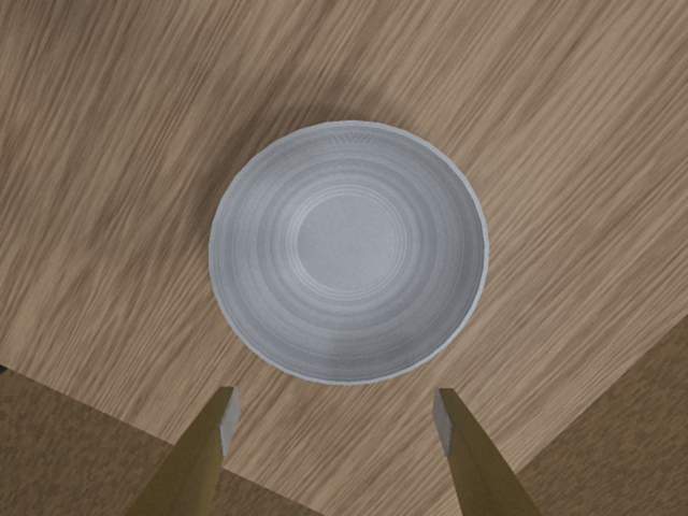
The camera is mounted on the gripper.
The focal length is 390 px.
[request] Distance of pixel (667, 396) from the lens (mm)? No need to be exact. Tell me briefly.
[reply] The range from the camera to pixel (667, 396) is 1376 mm.
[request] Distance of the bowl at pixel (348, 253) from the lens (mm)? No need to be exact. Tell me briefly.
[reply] The range from the camera to the bowl at pixel (348, 253) is 311 mm.
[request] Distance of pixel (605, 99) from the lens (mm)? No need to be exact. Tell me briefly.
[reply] The range from the camera to pixel (605, 99) is 284 mm.
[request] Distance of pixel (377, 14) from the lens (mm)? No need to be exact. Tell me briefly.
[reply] The range from the camera to pixel (377, 14) is 260 mm.
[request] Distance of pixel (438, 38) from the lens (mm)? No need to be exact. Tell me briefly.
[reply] The range from the camera to pixel (438, 38) is 266 mm.
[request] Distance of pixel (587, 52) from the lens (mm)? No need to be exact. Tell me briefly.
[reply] The range from the camera to pixel (587, 52) is 273 mm.
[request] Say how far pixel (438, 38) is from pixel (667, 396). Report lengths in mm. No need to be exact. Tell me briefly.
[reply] Straight-line distance, pixel (438, 38) to pixel (667, 396): 1679 mm.
